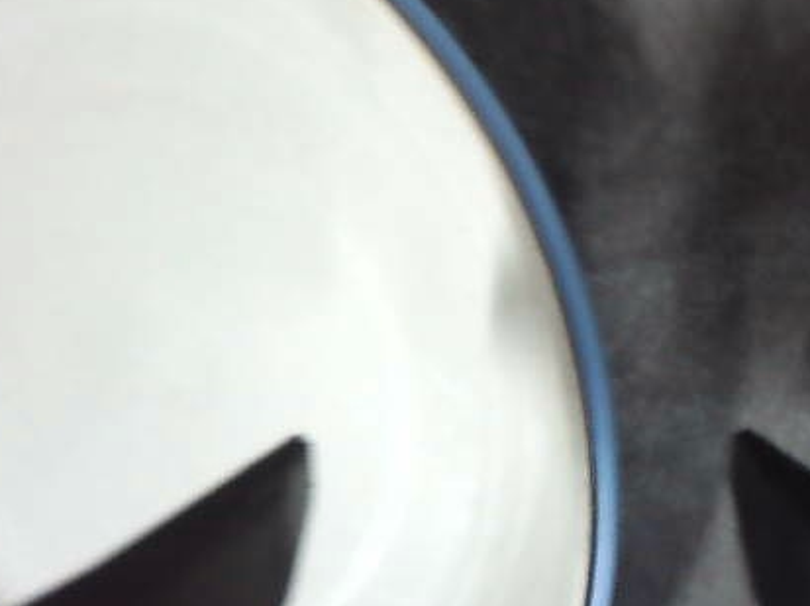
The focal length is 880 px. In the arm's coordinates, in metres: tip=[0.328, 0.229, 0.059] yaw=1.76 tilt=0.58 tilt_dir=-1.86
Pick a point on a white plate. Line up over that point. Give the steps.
White plate: at (173, 232)
Spot straight below the gripper: (566, 437)
Error right in the picture ≈ -0.085 m
Error up in the picture ≈ 0.026 m
Picture right, in the arm's axes = (cos(yaw), sin(yaw)) = (cos(1.76), sin(1.76)) = (-0.188, 0.982)
Picture up, in the arm's axes = (-sin(yaw), cos(yaw)) = (-0.982, -0.188)
Move = error right × picture right + error up × picture up = -0.085 × (-0.188, 0.982) + 0.026 × (-0.982, -0.188) = (-0.010, -0.088) m
Goal = tip + move = (0.328, 0.229) + (-0.010, -0.088) = (0.318, 0.141) m
Length of the move = √((-0.010)² + (-0.088)²) = 0.089 m
Lined up to begin with (within 0.02 m)? 0.089 ≥ 0.02, so no
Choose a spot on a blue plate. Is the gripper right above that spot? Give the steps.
Blue plate: at (567, 297)
Spot straight below the gripper: (566, 437)
Error right in the picture ≈ 0.000 m
Error up in the picture ≈ 0.021 m
Picture right, in the arm's axes = (cos(yaw), sin(yaw)) = (cos(1.76), sin(1.76)) = (-0.188, 0.982)
Picture up, in the arm's axes = (-sin(yaw), cos(yaw)) = (-0.982, -0.188)
Move = error right × picture right + error up × picture up = 0.000 × (-0.188, 0.982) + 0.021 × (-0.982, -0.188) = (-0.021, -0.004) m
Goal = tip + move = (0.328, 0.229) + (-0.021, -0.004) = (0.307, 0.225) m
Length of the move = √((-0.021)² + (-0.004)²) = 0.021 m
Lined up (within 0.02 m)? 0.021 ≥ 0.02, so no
